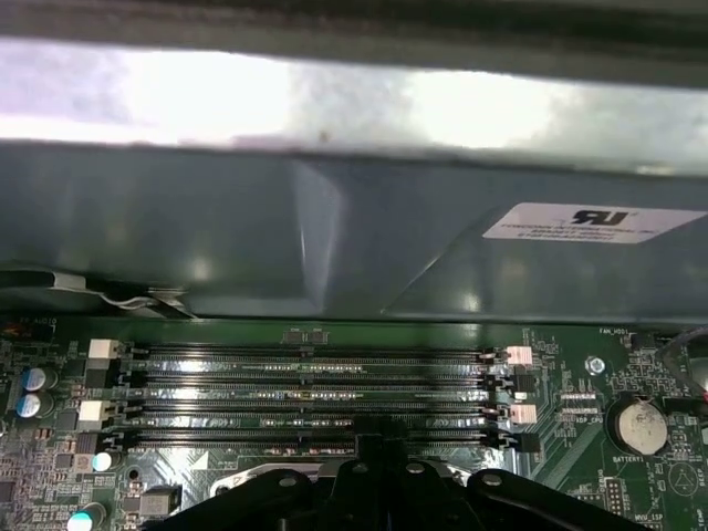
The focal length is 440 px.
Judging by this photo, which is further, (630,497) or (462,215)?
(630,497)

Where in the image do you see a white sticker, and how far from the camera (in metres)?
(597,225), 0.071 metres

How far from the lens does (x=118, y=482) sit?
15.7cm

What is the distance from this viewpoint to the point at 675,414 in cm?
18.1

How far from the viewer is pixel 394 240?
0.081 metres

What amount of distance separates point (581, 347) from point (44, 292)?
0.203 m

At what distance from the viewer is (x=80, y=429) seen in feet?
0.475

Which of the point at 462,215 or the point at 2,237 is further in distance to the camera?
the point at 2,237

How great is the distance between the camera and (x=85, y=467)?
0.509 feet

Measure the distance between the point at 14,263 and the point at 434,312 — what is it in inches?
5.04

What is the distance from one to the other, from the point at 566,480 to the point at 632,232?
5.36 inches

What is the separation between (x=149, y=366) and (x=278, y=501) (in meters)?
0.094

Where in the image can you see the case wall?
[333,245]

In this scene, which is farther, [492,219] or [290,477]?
[290,477]

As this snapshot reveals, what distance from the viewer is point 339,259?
0.094 metres

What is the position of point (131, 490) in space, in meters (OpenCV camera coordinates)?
(-0.081, 0.079, 0.156)

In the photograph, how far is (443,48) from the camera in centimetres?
3.0

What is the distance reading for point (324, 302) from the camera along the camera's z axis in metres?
0.142

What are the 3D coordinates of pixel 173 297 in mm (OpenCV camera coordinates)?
(-62, 9, 150)
